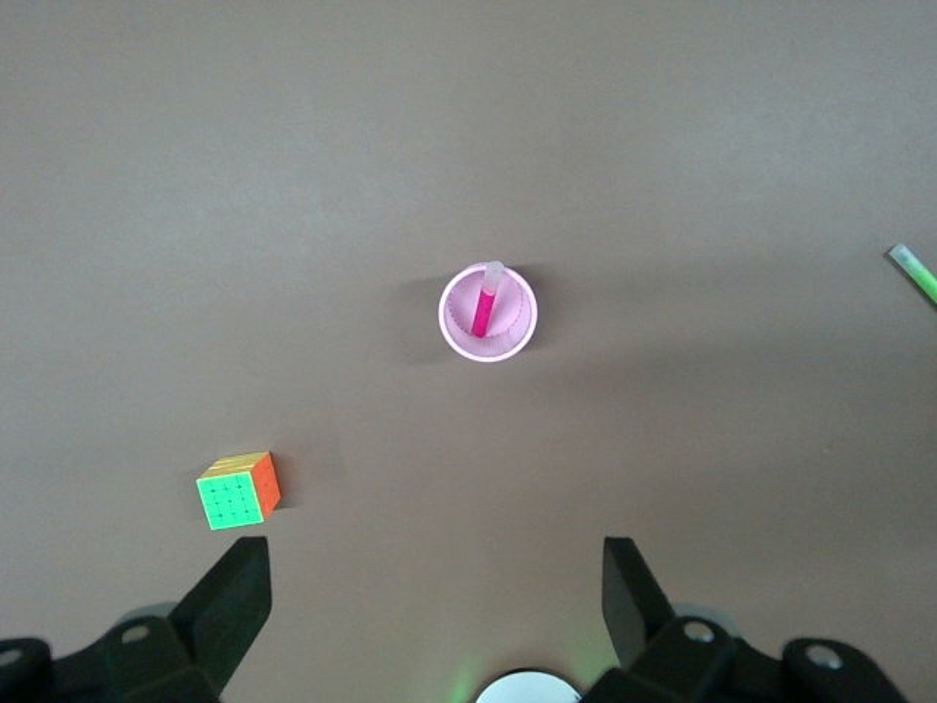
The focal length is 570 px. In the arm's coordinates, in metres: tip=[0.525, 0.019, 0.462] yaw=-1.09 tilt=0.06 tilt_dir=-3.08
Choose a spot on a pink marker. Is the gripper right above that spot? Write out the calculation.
Pink marker: at (483, 306)
Going straight down, the gripper lands at: (474, 353)
Offset right in the image ≈ 0.012 m
Offset up in the image ≈ 0.055 m
Image right, in the arm's axes = (cos(yaw), sin(yaw)) = (cos(-1.09), sin(-1.09)) = (0.462, -0.887)
Image up, in the arm's axes = (-sin(yaw), cos(yaw)) = (0.887, 0.462)
Move = offset right × image right + offset up × image up = 0.012 × (0.462, -0.887) + 0.055 × (0.887, 0.462) = (0.054, 0.015) m
Target = tip + move = (0.525, 0.019) + (0.054, 0.015) = (0.579, 0.034) m
Length of the move = √(0.054² + 0.015²) = 0.056 m
Lined up (within 0.02 m)? 0.056 ≥ 0.02, so no
